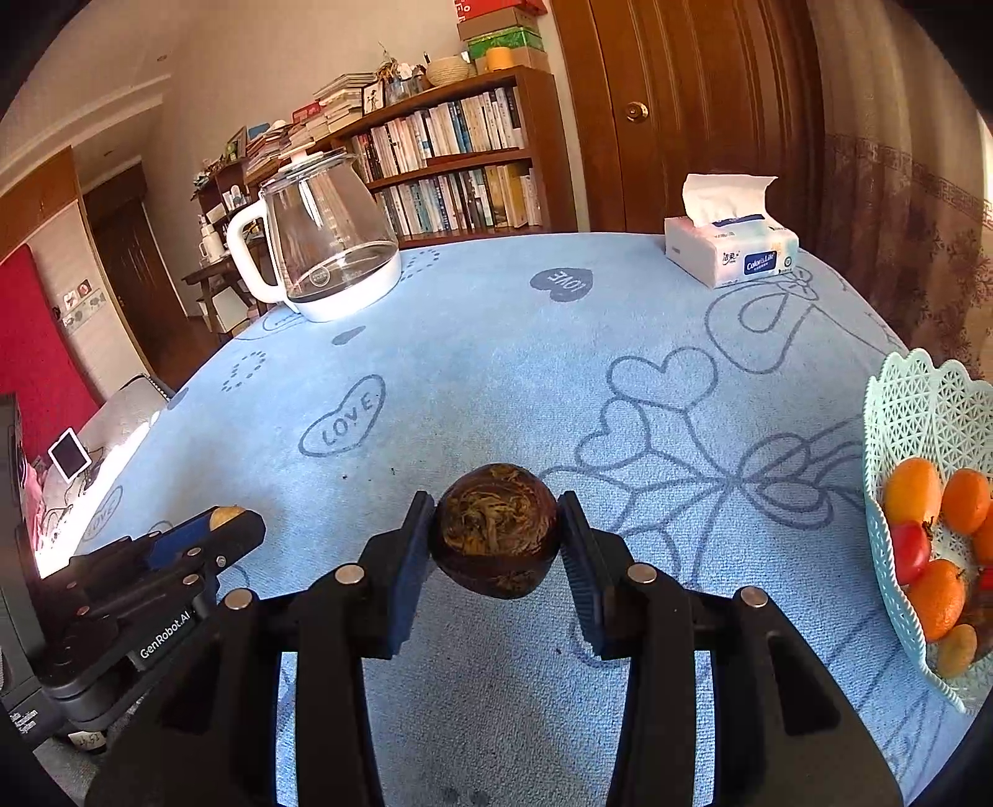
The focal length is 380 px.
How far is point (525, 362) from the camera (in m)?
0.268
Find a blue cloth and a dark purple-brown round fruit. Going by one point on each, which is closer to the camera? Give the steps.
Blue cloth: at (701, 418), depth ~ 19.7 cm
Dark purple-brown round fruit: at (494, 531), depth ~ 10.3 cm
Compare the depths: 10.3 < 19.7
Closer to the camera: dark purple-brown round fruit
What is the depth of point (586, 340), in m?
0.274
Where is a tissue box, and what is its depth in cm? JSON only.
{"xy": [750, 247], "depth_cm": 27.7}
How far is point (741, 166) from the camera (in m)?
0.797
